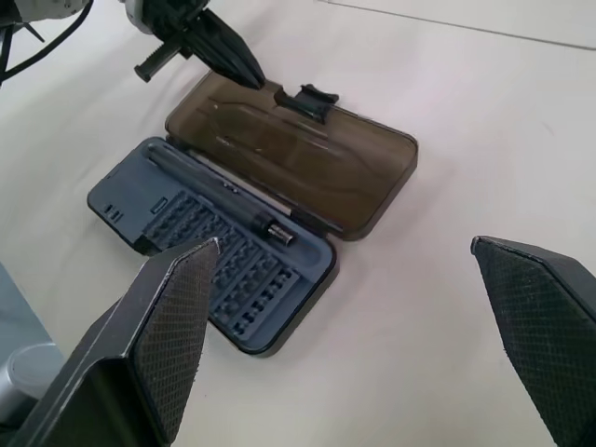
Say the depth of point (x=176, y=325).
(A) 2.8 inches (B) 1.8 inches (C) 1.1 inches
A

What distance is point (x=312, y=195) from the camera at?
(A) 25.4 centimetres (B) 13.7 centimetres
A

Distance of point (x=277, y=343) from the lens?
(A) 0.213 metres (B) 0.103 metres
A

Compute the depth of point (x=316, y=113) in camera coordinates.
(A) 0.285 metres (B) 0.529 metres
A

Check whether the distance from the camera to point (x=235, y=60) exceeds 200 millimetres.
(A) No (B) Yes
B

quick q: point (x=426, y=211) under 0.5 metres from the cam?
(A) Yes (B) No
A

